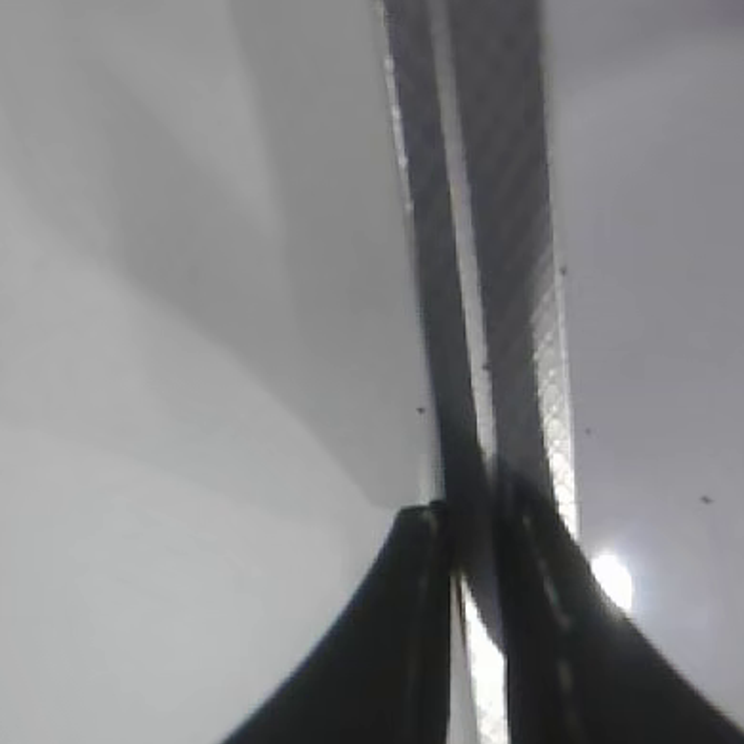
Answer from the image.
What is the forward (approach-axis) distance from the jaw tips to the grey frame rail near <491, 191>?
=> That'd be 0.016 meters.
